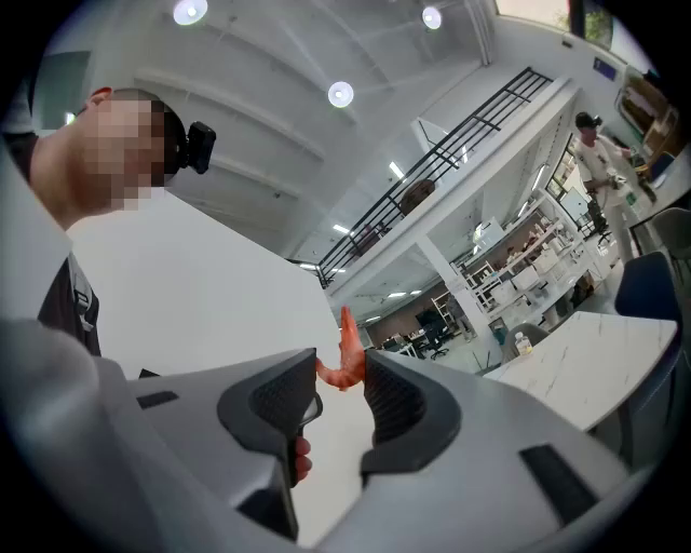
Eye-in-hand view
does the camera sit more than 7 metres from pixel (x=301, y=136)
no
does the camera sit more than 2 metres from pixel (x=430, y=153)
yes
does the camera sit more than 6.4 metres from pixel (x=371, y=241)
no
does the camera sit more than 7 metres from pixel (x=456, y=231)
no
